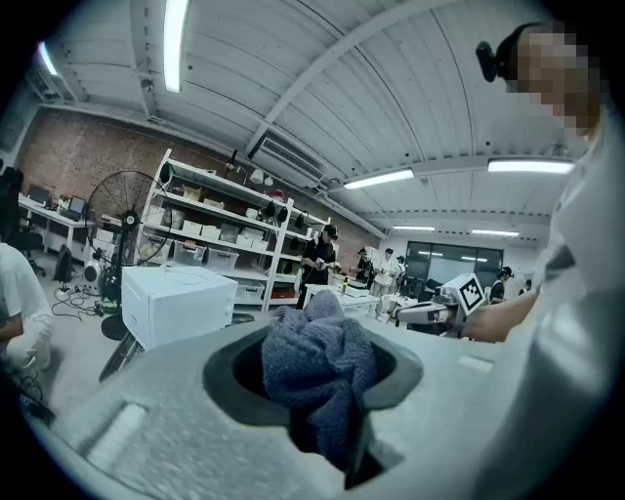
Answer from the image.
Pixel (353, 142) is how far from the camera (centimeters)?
195 cm.
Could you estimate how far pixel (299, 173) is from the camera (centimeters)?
264 cm.
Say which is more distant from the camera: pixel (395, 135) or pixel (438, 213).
Pixel (438, 213).
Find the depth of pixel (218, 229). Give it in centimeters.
183 cm.
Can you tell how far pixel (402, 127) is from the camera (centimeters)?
141 cm.
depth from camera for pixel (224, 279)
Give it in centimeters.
68 cm.
